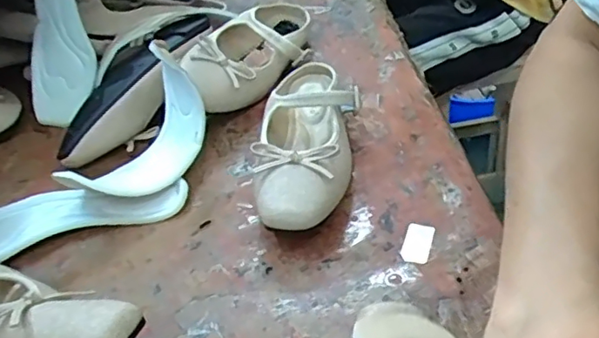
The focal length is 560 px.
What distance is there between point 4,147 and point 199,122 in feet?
0.788

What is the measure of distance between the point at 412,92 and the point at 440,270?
0.246m

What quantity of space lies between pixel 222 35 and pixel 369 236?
0.992 ft

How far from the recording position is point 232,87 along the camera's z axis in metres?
0.574

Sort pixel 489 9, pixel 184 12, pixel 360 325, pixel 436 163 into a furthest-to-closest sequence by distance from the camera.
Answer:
pixel 489 9, pixel 184 12, pixel 436 163, pixel 360 325

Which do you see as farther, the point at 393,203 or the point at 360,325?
the point at 393,203

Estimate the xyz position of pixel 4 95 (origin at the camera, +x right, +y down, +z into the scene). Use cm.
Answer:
(-34.4, -8.6, 65.3)

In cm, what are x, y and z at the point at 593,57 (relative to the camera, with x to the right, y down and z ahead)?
(16.7, -6.3, 31.7)

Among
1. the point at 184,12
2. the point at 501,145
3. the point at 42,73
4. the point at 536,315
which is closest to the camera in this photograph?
the point at 536,315

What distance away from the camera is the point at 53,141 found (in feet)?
2.026

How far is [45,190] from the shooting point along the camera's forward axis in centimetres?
54.0

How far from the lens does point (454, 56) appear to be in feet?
2.986

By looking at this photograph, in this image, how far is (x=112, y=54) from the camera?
0.623 meters

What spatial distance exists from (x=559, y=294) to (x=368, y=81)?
16.62 inches

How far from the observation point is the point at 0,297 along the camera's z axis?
1.422 feet

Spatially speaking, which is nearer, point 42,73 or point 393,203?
point 393,203

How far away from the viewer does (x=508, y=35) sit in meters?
0.914

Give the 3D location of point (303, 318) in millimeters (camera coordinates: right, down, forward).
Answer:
(3, 106, 398)

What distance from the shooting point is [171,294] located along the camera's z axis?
42.9 centimetres

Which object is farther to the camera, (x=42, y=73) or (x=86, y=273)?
(x=42, y=73)

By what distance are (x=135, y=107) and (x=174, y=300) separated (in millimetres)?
228

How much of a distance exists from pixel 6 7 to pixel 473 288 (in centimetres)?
59.2

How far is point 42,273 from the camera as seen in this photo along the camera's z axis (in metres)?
0.465
